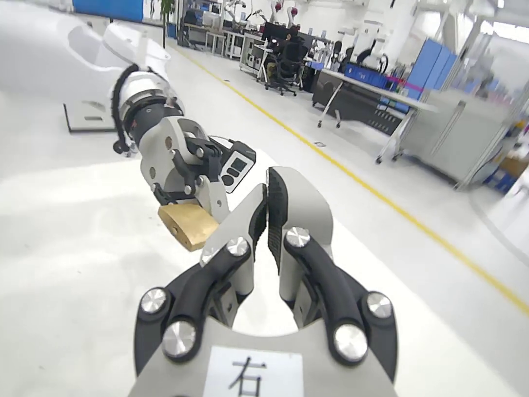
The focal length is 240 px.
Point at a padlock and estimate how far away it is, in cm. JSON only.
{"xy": [187, 228], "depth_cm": 17.9}
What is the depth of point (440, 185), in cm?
264.3
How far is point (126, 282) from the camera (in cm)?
31.2
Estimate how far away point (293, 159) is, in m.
2.50
